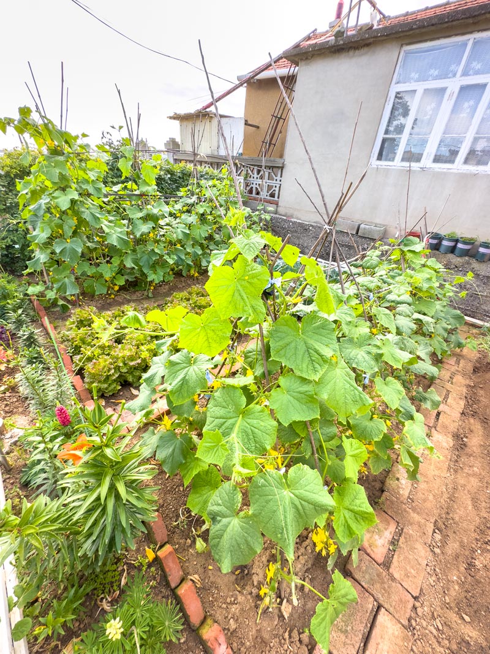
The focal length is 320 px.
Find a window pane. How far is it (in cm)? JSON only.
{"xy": [431, 62], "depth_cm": 287.3}
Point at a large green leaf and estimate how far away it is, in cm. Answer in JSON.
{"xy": [288, 503], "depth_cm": 65.2}
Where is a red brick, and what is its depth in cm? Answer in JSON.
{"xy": [382, 587], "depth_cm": 93.9}
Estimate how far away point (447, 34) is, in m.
2.717
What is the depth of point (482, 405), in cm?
162.0
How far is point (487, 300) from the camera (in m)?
2.769
